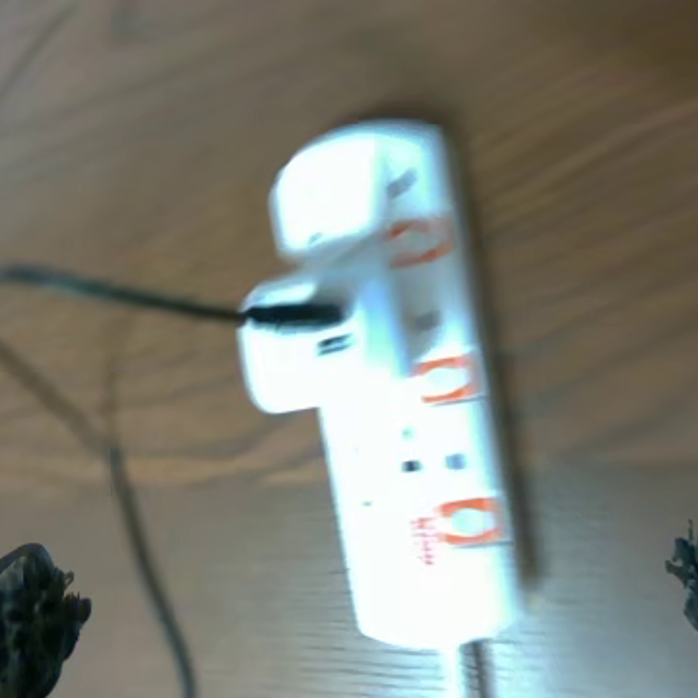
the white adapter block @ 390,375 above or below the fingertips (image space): above
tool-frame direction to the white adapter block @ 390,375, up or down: down
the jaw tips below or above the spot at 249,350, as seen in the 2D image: below
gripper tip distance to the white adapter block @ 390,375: 129 millimetres
